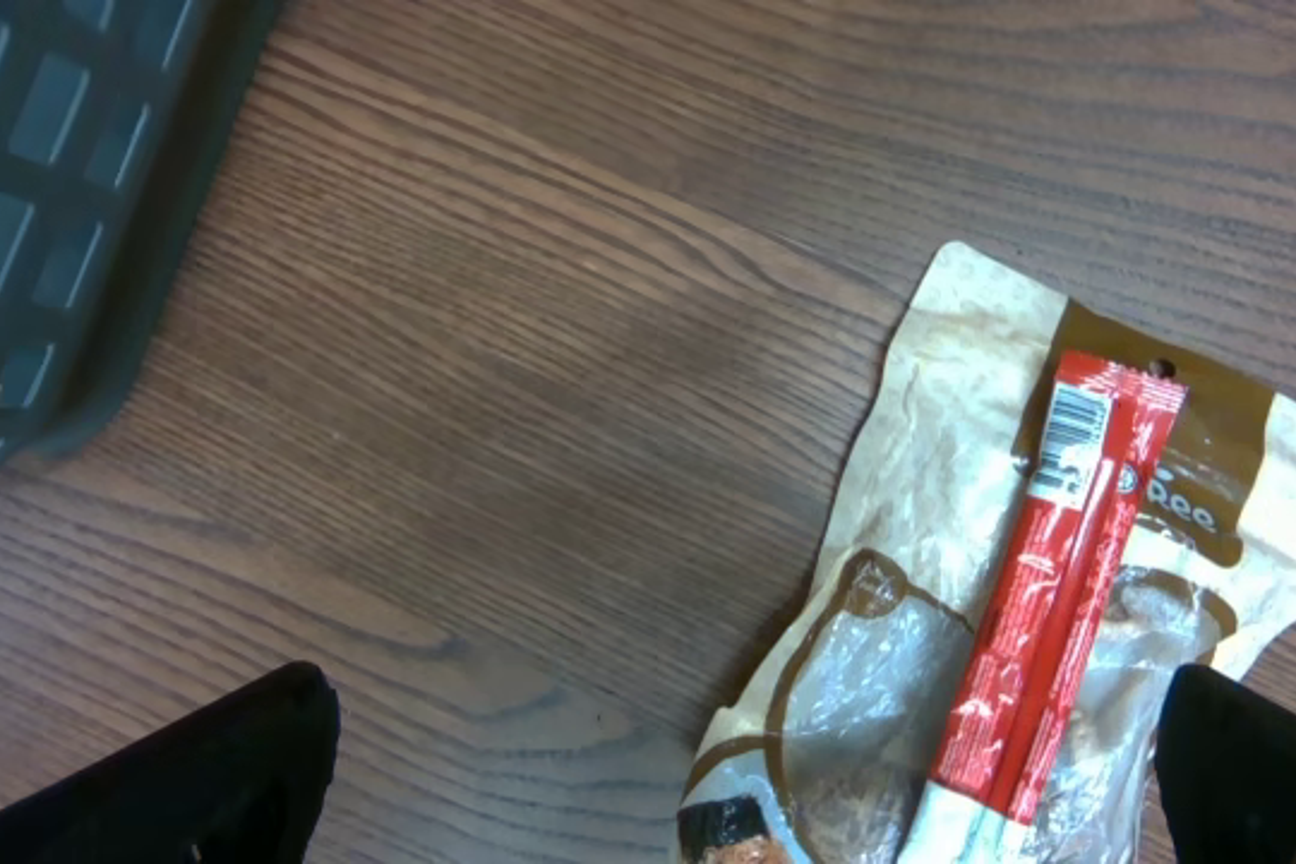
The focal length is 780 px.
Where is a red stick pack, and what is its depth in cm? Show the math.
Pixel: (1114, 406)
Opposite edges: (973, 797), (1126, 367)
Span in pixels = sqrt((1126 - 973)^2 + (797 - 367)^2) = 456 px
Real span ≈ 12.5 cm
Distance from the camera = focal length * real span / span in pixels = 780 * 12.5 / 456 = 21.4 cm
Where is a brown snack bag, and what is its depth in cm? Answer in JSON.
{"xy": [1249, 553], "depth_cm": 22.4}
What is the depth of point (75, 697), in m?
0.273
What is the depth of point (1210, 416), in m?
0.235
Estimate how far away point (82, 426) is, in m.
0.263
